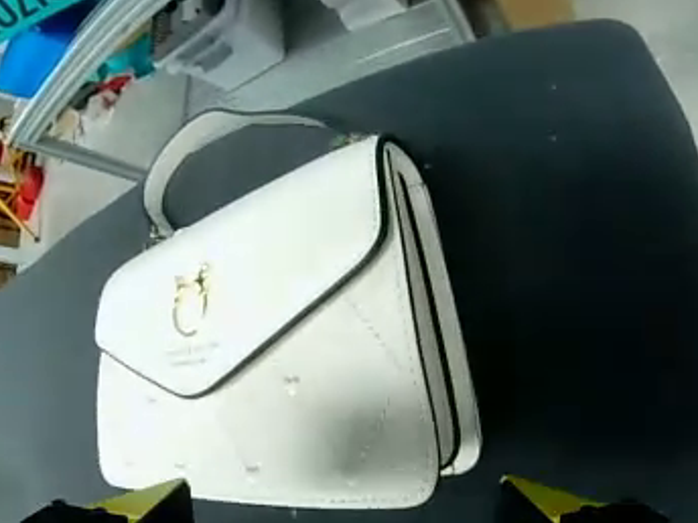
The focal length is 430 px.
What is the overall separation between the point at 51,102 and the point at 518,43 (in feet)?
3.09

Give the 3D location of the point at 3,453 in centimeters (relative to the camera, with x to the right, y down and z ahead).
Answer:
(-59.2, 29.7, 49.6)

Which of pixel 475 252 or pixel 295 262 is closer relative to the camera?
pixel 295 262

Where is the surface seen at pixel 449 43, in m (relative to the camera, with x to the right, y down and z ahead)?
(0.237, -0.531, 0.919)

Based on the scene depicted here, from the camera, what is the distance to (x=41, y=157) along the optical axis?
8.825 feet

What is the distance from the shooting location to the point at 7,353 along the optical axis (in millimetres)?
499

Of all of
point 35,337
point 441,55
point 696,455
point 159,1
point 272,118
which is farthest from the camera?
point 159,1

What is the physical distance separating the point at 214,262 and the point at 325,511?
13.6cm

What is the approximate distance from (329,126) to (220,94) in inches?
49.43

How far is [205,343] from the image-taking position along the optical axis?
16.6cm

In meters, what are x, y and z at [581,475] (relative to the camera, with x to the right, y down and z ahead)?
(0.094, 0.082, 0.138)

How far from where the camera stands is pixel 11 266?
259.9 cm

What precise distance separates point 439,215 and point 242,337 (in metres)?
0.10

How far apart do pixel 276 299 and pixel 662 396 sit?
0.15 m

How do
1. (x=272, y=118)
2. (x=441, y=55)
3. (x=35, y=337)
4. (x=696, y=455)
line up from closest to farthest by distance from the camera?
(x=696, y=455) → (x=441, y=55) → (x=272, y=118) → (x=35, y=337)

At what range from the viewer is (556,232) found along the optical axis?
0.538 ft

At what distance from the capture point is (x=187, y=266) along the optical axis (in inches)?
7.23

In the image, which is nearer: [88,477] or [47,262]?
[88,477]

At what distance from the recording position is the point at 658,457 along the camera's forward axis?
123 mm

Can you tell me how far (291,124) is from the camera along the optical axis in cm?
25.1

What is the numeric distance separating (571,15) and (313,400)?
0.87 meters

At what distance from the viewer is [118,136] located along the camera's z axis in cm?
178.4

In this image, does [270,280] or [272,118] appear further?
[272,118]
